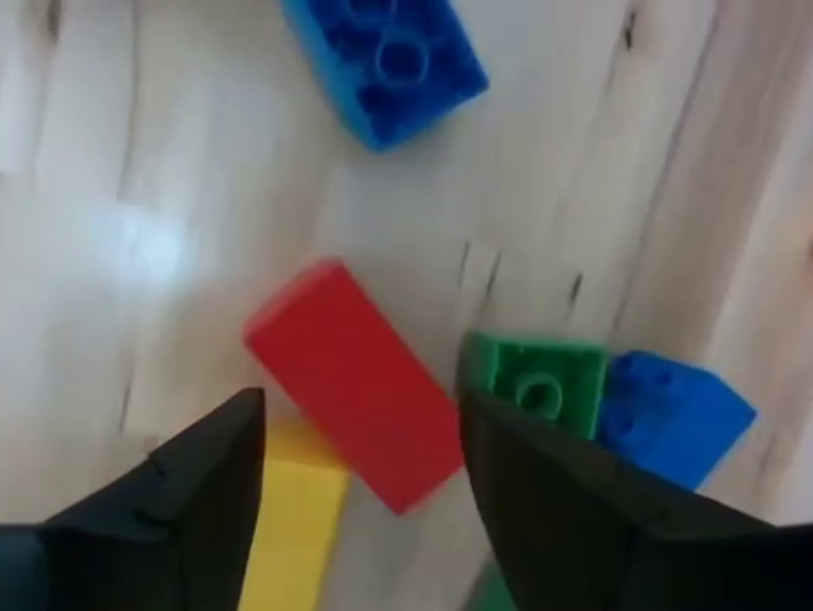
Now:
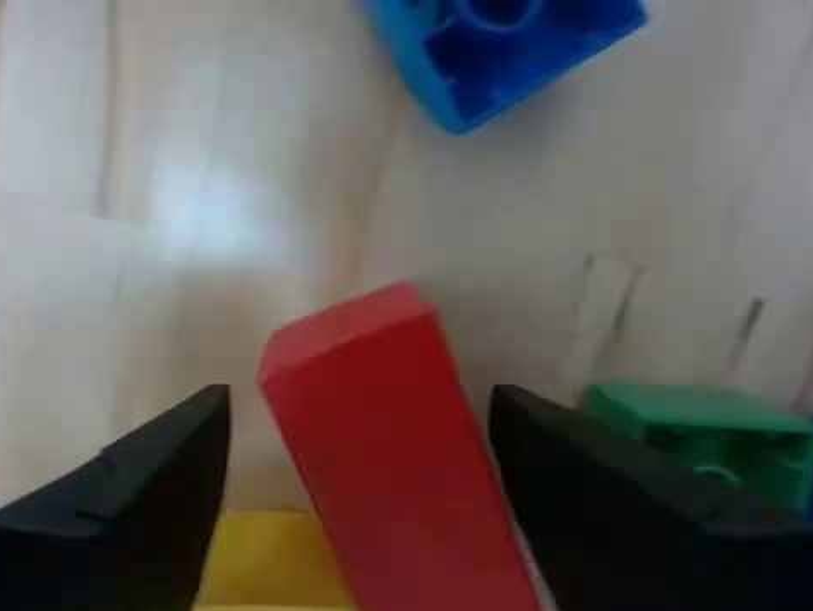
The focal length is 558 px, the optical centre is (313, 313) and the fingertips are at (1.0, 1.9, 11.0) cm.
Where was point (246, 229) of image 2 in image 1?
[229, 217]
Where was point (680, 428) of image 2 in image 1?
[521, 348]
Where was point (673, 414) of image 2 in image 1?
[519, 341]
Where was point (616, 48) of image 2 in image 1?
[473, 104]
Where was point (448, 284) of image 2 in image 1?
[373, 257]
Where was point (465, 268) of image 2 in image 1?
[384, 247]
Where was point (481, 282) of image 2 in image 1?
[395, 257]
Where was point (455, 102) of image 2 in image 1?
[374, 131]
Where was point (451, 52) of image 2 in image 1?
[371, 97]
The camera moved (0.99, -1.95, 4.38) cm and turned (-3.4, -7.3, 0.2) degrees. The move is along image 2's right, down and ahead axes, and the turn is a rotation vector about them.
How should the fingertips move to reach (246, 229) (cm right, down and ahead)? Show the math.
Same point in image 1: (229, 217)
Lens distortion: small
With the camera's turn undone = (229, 217) rotated by (3.4, 7.3, -0.2) degrees = (300, 184)
Parallax in x = 300 - 246 = 54 px
Pixels from centre = 300 - 313 = -13 px
Depth = (focal length × move right - pixels from centre × move ahead) / parallax = (558 × 0.99 - (-13) × 4.38) / 54 = (552.42 - (-56.94)) / 54 = 609.36 / 54 = 11.3 cm
Right of the camera = (x - centre x) × depth / focal length = (246 - 313) × 11.3 / 558 = -1.4 cm
Down from the camera = (y - centre y) × depth / focal length = (229 - 313) × 11.3 / 558 = -1.7 cm
From the fingertips = (right, down, depth) - fingertips = (-1.4, -1.7, 11.3) - (1.0, 1.9, 11.0) = (-2.4, -3.6, 0.3) cm
Is that point where the fingertips would close? no
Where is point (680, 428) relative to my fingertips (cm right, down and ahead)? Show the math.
Same point in image 1: (521, 348)
Lens distortion: small
With the camera's turn undone = (521, 348) rotated by (3.4, 7.3, -0.2) degrees = (606, 315)
Parallax in y = 315 - 428 = -113 px
Pixels from centre = 315 - 313 = 2 px
Depth = (focal length × move down - pixels from centre × move ahead) / parallax = (558 × (-1.95) - 2 × 4.38) / (-113) = (-1088.1 - 8.76) / (-113) = -1096.86 / (-113) = 9.7 cm
Right of the camera = (x - centre x) × depth / focal length = (680 - 313) × 9.7 / 558 = 6.4 cm
Down from the camera = (y - centre y) × depth / focal length = (428 - 313) × 9.7 / 558 = 2.0 cm
From the fingertips = (right, down, depth) - fingertips = (6.4, 2.0, 9.7) - (1.0, 1.9, 11.0) = (5.4, 0.1, -1.3) cm
Is that point where the fingertips would close? no
